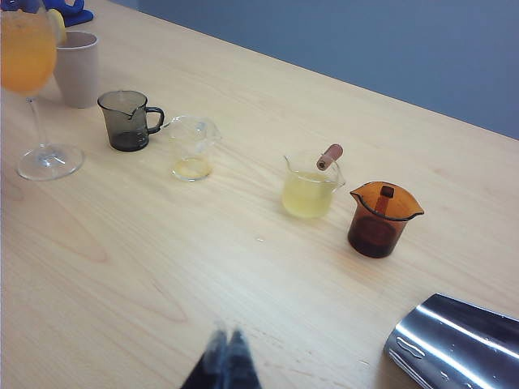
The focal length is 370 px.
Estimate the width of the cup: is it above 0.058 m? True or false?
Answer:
True.
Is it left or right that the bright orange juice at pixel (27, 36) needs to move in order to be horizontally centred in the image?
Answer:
Right.
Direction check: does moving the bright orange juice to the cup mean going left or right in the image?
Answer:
Right.
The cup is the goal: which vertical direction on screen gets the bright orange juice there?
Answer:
Down.
